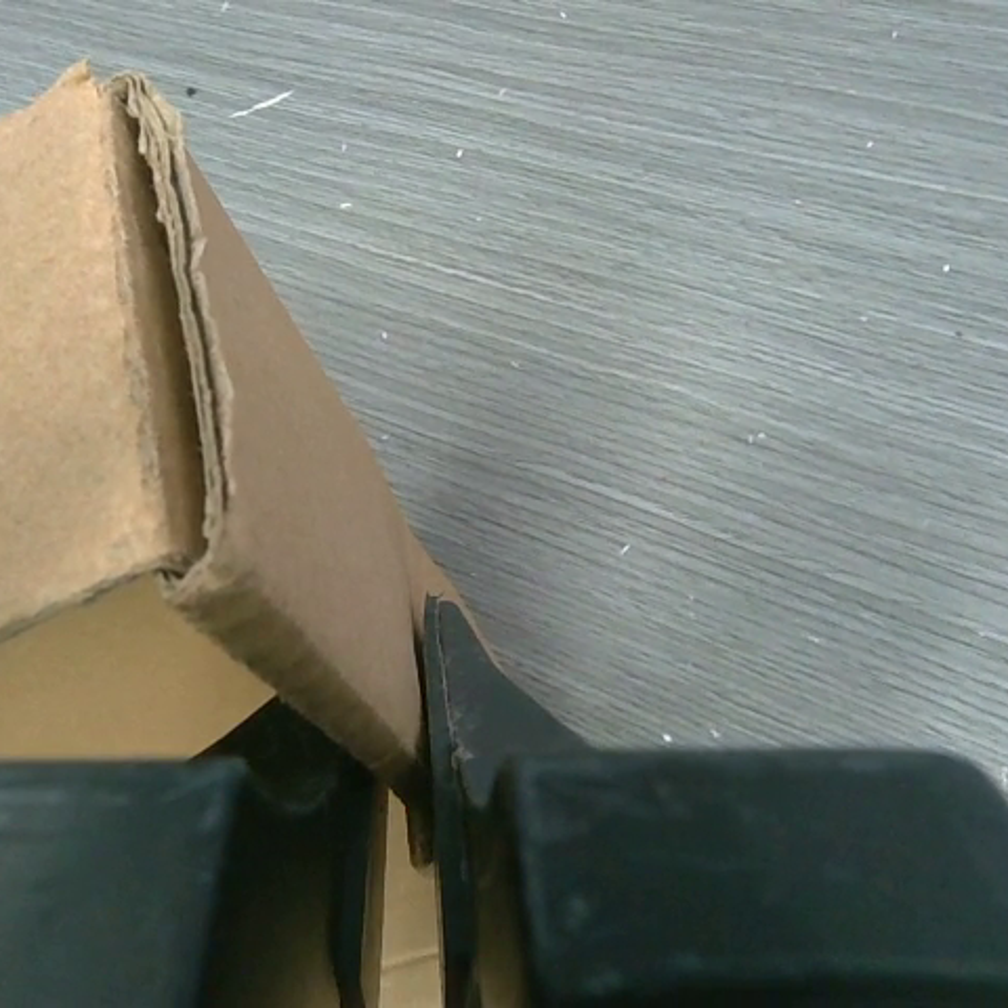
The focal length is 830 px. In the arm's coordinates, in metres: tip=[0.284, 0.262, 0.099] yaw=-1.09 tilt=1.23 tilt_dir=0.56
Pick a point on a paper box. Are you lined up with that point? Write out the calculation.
Paper box: pixel (7, 400)
Spot straight below the gripper: (402, 612)
Error right in the image ≈ -0.007 m
Error up in the image ≈ -0.004 m
Image right, in the arm's axes = (cos(yaw), sin(yaw)) = (cos(-1.09), sin(-1.09)) = (0.462, -0.887)
Image up, in the arm's axes = (-sin(yaw), cos(yaw)) = (0.887, 0.462)
Move = error right * image right + error up * image up = -0.007 * (0.462, -0.887) + (-0.004) * (0.887, 0.462) = (-0.007, 0.004) m
Goal = tip + move = (0.284, 0.262) + (-0.007, 0.004) = (0.277, 0.266) m
Length of the move = sqrt((-0.007)^2 + 0.004^2) = 0.008 m
Lined up (within 0.02 m)? 0.008 < 0.02, so yes
